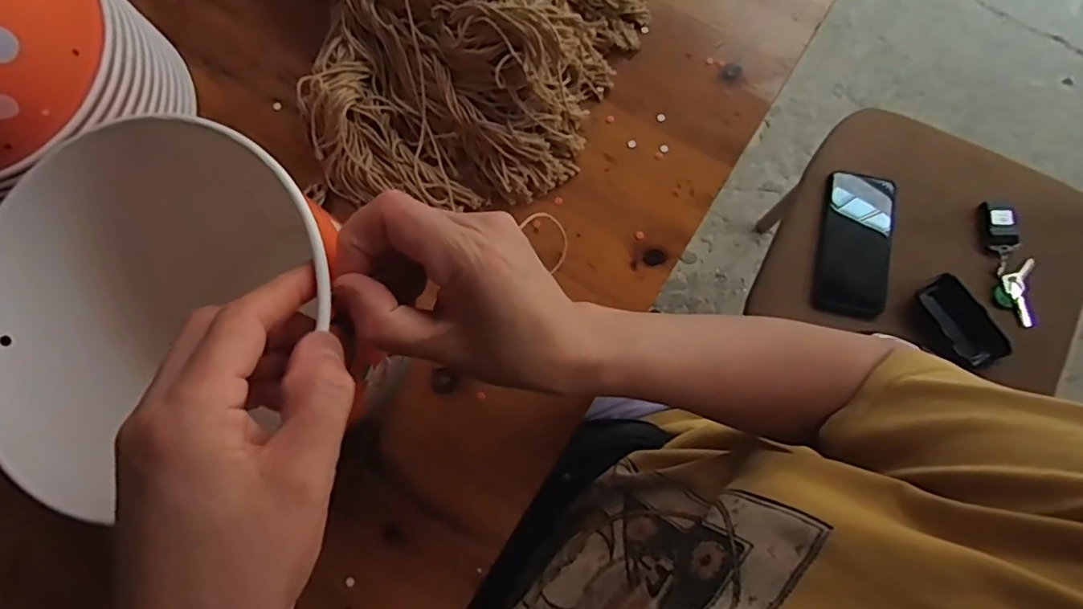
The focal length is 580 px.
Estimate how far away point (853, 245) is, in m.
0.671
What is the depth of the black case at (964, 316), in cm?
65.0
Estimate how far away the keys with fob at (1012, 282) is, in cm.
66.5
